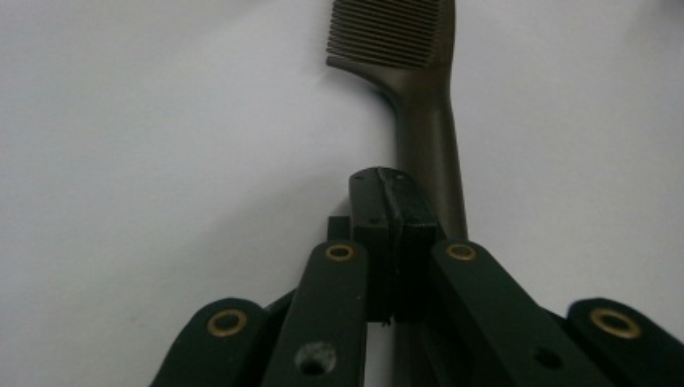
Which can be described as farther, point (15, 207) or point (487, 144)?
point (487, 144)

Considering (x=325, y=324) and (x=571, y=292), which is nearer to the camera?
(x=325, y=324)

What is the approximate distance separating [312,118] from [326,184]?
2.3 cm

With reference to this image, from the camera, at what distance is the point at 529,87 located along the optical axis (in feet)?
0.519

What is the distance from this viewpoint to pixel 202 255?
95mm

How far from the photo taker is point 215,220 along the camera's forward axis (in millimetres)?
98

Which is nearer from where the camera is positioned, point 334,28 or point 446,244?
point 446,244

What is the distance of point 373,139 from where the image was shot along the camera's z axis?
4.84 inches

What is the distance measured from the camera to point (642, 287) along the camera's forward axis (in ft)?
0.480

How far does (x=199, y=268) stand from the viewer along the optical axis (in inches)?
3.68

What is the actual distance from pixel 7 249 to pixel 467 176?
0.448 ft

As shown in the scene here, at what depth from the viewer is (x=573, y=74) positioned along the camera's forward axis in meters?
0.172

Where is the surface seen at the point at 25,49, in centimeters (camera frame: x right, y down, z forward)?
(-8.6, -3.9, 9.4)

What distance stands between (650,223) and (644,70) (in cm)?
9.4

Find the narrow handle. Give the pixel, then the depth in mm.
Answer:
[431,137], 105 mm

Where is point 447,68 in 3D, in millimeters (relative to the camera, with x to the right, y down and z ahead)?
(39, -47, 130)

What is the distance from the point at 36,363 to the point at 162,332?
0.025 metres

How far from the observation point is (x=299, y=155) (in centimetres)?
11.2
